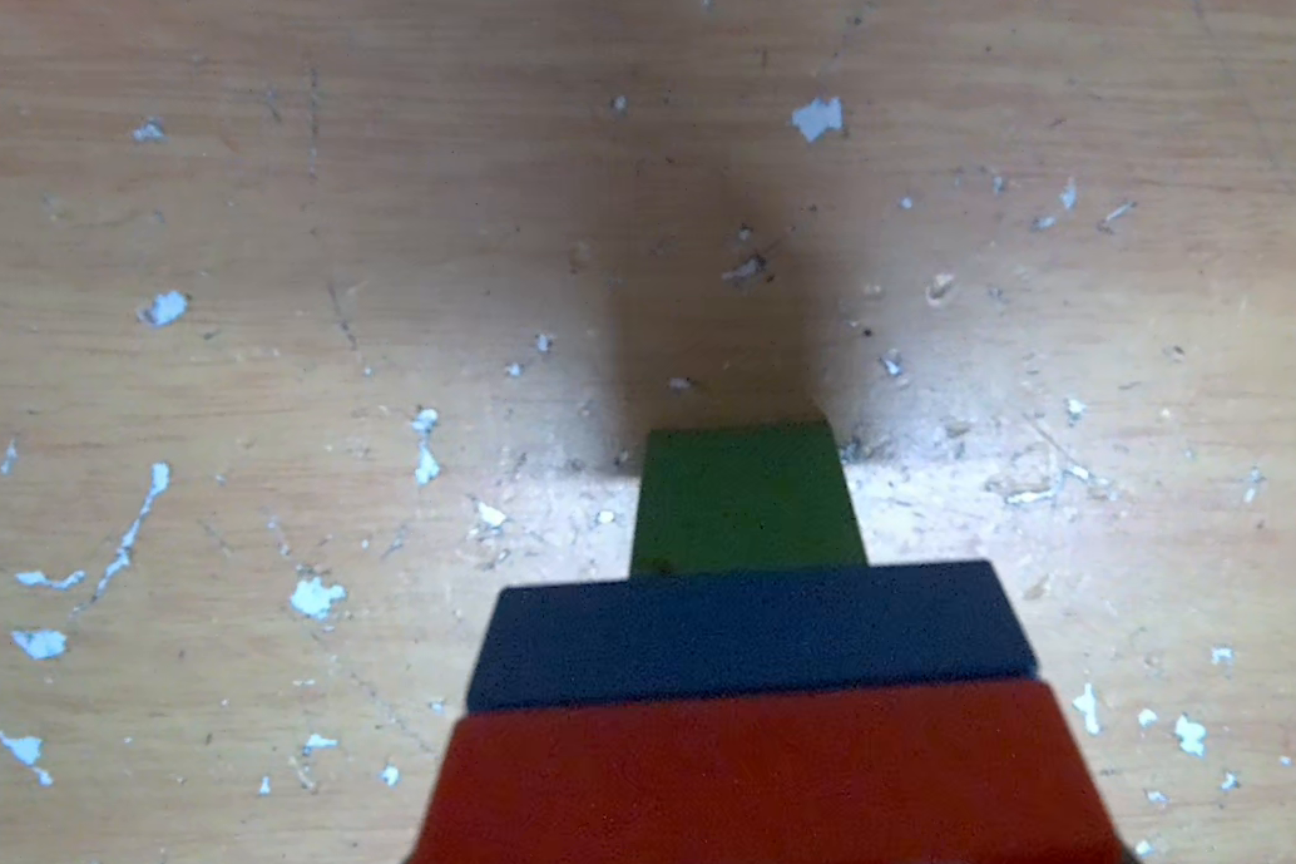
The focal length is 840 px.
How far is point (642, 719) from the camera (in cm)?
7.9
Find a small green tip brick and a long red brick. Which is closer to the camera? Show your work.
Small green tip brick: at (741, 494), depth ≈ 12.2 cm
Long red brick: at (768, 789), depth ≈ 7.3 cm
Depths: 7.3 < 12.2
Closer: long red brick
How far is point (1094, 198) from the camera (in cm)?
12.8
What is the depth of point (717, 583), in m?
0.094
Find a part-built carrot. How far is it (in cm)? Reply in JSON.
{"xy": [756, 657], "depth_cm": 8.5}
